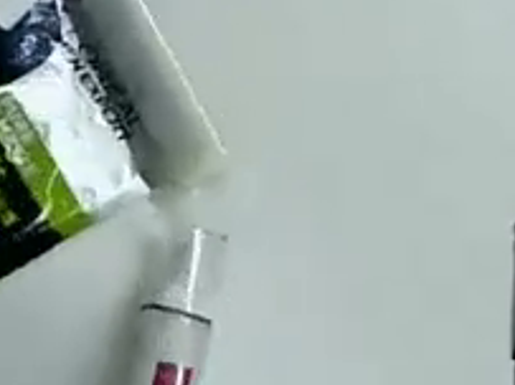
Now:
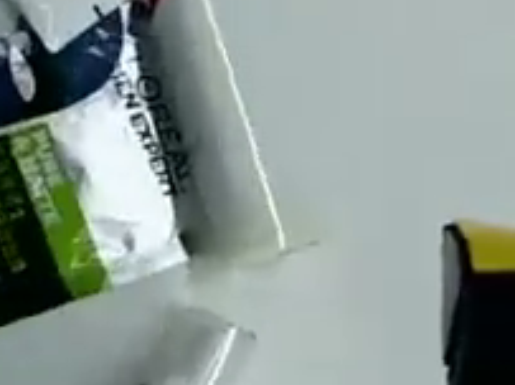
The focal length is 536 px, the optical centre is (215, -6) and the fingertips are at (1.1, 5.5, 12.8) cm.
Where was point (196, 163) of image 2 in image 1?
[142, 110]
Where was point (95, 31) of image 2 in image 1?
[36, 11]
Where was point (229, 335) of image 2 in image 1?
[206, 241]
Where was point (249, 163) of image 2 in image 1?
[188, 105]
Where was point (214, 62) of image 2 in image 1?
[142, 26]
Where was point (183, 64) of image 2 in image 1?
[116, 31]
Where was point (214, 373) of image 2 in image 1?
[202, 276]
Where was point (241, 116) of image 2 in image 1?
[175, 67]
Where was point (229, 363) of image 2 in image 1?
[212, 265]
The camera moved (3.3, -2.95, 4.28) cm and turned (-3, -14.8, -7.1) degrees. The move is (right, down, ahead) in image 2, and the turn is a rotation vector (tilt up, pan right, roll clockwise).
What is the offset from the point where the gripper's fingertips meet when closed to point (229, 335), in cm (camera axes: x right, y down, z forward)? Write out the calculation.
In image 1: (206, 241)
Lens distortion: too large to triangulate
Estimated depth ≈ 16.6 cm
Right of the camera ≈ 0.5 cm
Down from the camera ≈ 12.5 cm
From the fingertips = (right, down, depth) − fingertips = (0.5, 12.5, 16.6) − (1.1, 5.5, 12.8) = (-0.6, 7.0, 3.8) cm
Between the fingers? no
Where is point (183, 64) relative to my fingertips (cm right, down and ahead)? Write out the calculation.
In image 1: (116, 31)
Lens distortion: small
With the camera's turn undone = (116, 31) rotated by (3, 14.8, 7.1) degrees = (253, -1)
Disparity in x = 253 − 183 = 70 px
Pixels from centre = 253 − 215 = 38 px
Depth = (focal length × move right − pixels from centre × move ahead) / disparity = (536 × 3.3 − 38 × 4.28) / 70 = (1768.8 − 162.64) / 70 = 1606.16 / 70 = 22.9 cm
Right of the camera = (x − centre x) × depth / focal length = (183 − 215) × 22.9 / 536 = -1.4 cm
Down from the camera = (y − centre y) × depth / focal length = (64 − (-6)) × 22.9 / 536 = 3.0 cm
From the fingertips = (right, down, depth) − fingertips = (-1.4, 3.0, 22.9) − (1.1, 5.5, 12.8) = (-2.5, -2.5, 10.1) cm
Between the fingers? no
